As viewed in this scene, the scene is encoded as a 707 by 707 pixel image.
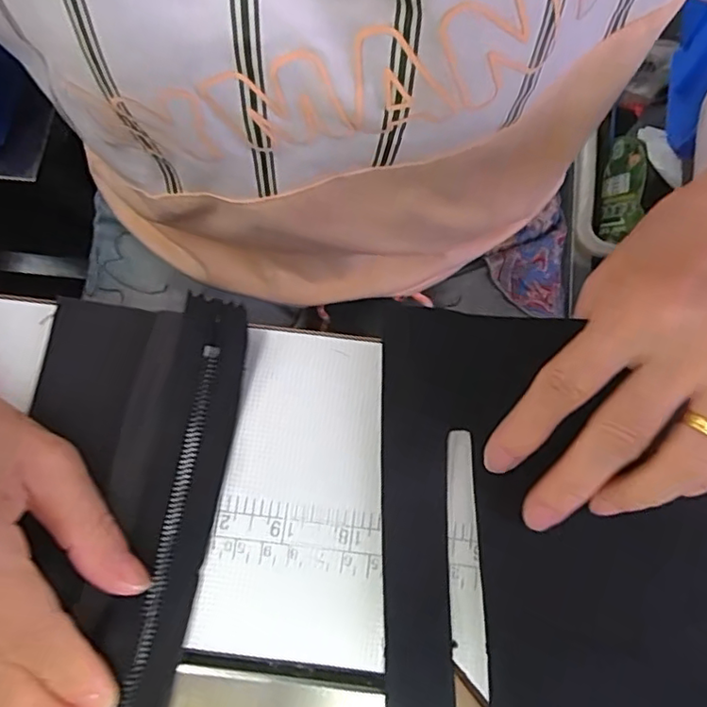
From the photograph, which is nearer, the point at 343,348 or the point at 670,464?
the point at 670,464

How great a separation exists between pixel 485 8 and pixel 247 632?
0.746 feet

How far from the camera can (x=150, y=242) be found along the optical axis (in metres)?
0.409

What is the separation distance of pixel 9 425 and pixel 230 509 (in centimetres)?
8.1

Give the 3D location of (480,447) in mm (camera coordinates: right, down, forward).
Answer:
(49, 35, 220)

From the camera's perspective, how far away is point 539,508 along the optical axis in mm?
211

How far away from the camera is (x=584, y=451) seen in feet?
0.649

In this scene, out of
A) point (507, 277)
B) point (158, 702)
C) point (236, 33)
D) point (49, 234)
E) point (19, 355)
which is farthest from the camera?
point (49, 234)

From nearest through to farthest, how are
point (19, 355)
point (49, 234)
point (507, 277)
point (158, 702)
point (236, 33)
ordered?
point (236, 33)
point (158, 702)
point (19, 355)
point (507, 277)
point (49, 234)

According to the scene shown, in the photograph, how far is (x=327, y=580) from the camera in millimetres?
218

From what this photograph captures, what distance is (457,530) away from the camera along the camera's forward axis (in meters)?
0.220

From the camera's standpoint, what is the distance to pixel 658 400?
0.600 feet

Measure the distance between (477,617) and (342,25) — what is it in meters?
0.211

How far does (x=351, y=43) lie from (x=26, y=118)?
1.529 ft

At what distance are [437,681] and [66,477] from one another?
14.8 cm

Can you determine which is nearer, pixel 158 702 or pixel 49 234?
pixel 158 702

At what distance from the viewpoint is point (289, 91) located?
0.206 meters

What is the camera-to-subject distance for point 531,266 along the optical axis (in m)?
0.435

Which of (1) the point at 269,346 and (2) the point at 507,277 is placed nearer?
(1) the point at 269,346

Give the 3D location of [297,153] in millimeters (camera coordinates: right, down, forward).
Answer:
(-23, -85, 242)

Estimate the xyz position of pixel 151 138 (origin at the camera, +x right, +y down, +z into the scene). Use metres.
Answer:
(-0.083, -0.089, 0.241)

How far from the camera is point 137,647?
0.703 feet

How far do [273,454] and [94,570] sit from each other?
0.231 feet
